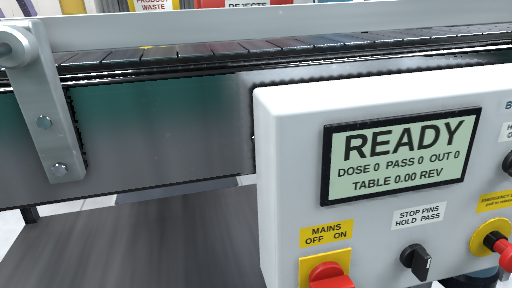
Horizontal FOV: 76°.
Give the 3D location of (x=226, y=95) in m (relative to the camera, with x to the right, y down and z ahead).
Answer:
(-0.032, -0.053, 0.356)

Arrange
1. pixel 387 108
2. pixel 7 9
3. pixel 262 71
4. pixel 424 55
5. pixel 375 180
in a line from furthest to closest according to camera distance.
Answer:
pixel 7 9, pixel 424 55, pixel 262 71, pixel 375 180, pixel 387 108

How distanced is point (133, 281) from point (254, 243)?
36.1 centimetres

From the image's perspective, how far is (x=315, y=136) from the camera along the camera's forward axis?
0.960ft

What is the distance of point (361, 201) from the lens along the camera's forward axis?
336 mm

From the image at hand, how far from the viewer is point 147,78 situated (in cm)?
33.1

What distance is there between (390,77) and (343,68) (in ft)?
0.172

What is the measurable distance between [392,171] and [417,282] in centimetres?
18.4

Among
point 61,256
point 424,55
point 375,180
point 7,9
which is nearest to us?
point 375,180

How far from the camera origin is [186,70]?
1.122 feet

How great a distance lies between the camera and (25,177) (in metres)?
0.342

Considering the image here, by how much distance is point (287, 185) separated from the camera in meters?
0.307

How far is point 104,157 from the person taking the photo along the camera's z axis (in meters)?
0.352

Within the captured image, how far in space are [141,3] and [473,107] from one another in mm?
782

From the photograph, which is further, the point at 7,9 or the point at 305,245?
the point at 7,9

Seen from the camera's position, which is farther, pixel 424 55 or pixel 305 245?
pixel 424 55

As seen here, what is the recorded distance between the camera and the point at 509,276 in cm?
117.8

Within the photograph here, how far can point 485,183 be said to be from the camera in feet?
1.205

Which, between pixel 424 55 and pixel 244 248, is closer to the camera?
pixel 424 55

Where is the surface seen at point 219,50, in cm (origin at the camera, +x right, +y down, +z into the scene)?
(-4.1, -10.4, 36.4)

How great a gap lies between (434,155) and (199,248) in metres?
0.831

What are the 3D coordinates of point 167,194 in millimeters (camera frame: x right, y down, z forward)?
(-376, 215, 1390)

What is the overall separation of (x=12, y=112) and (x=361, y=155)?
335mm
